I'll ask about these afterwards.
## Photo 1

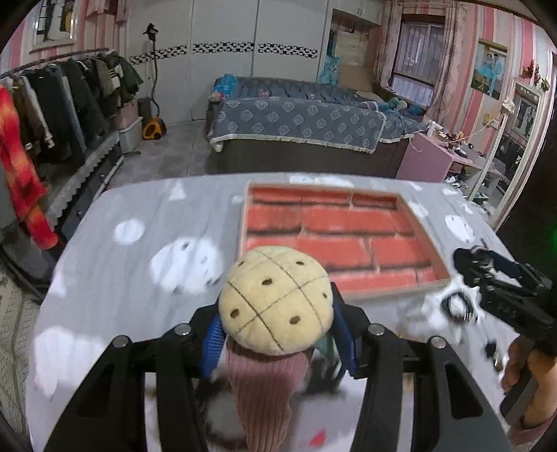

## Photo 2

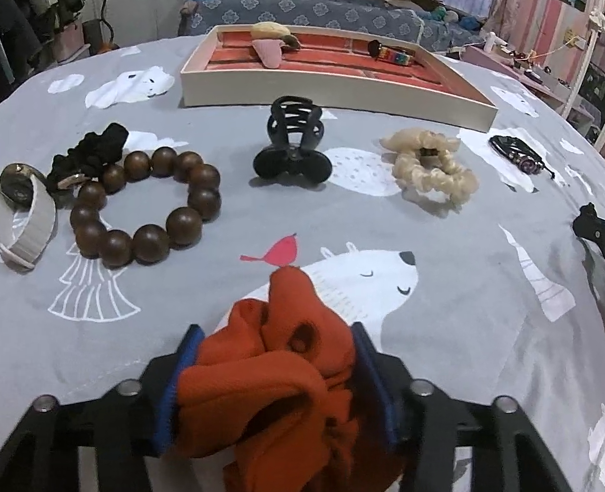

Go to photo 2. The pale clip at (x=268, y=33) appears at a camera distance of 340 millimetres.
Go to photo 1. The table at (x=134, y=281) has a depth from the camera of 259 millimetres.
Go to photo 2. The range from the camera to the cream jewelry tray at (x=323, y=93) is 253 millimetres.
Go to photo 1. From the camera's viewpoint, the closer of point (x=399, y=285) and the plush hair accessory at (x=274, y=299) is the plush hair accessory at (x=274, y=299).
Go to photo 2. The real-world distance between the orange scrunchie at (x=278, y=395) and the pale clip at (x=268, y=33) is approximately 421 millimetres.
